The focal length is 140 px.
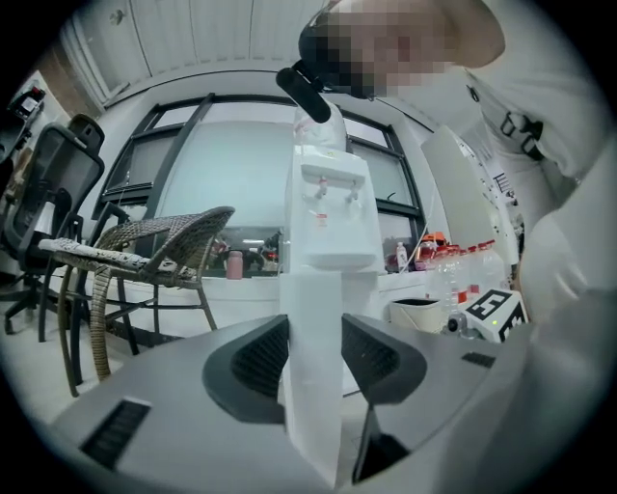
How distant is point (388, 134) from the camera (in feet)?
5.828

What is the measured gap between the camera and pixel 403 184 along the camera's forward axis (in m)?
1.540

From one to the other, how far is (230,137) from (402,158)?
2.045m

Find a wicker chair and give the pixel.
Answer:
(145, 241)

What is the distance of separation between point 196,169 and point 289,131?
1.004m

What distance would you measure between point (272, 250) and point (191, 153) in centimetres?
125.3

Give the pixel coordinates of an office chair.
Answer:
[48, 183]

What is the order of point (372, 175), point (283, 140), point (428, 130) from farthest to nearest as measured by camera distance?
point (428, 130) > point (372, 175) > point (283, 140)

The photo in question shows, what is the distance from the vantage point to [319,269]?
37.4cm

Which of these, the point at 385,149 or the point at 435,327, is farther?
the point at 385,149

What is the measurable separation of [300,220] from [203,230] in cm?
24.2

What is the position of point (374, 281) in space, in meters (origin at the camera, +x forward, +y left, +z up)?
(0.457, -0.211, -0.120)

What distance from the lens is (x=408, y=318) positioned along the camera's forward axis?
23.19 inches

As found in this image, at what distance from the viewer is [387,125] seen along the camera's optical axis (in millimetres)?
1745

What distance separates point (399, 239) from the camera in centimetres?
140.7

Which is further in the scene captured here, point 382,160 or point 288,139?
point 382,160

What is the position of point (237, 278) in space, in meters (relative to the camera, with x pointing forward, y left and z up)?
(0.645, 0.352, -0.159)

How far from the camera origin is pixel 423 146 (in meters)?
1.277

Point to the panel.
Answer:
(313,288)

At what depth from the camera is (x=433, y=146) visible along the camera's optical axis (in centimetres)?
115.1
